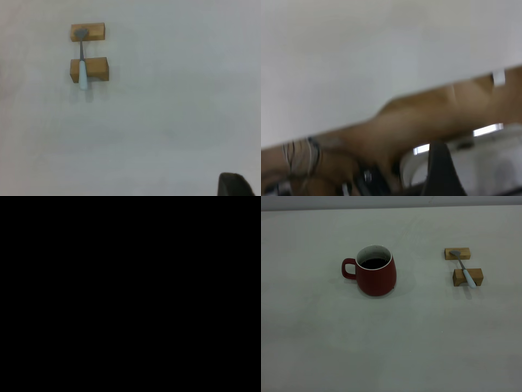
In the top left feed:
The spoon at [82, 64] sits 55 centimetres from the camera.
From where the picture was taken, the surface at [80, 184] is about 48 centimetres away.
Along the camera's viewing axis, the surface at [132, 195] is 46 centimetres out.
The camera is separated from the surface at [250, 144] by 49 centimetres.
